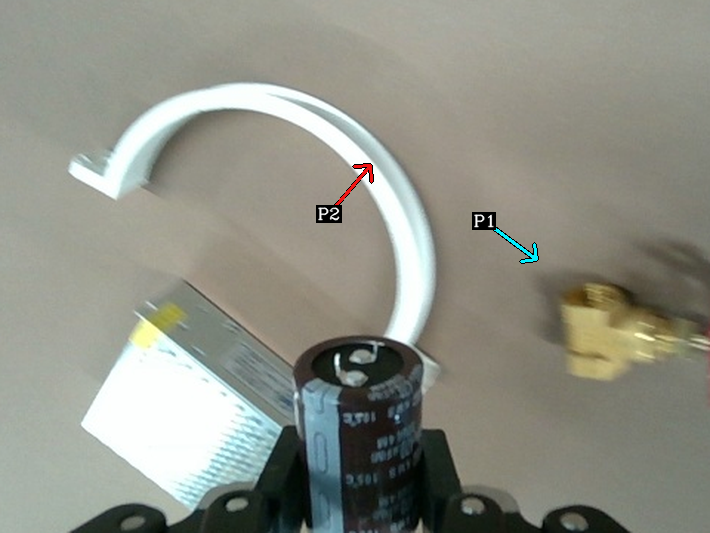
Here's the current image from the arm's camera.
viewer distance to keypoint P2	9.1 inches
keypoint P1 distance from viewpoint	9.7 inches
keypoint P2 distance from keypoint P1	3.3 inches
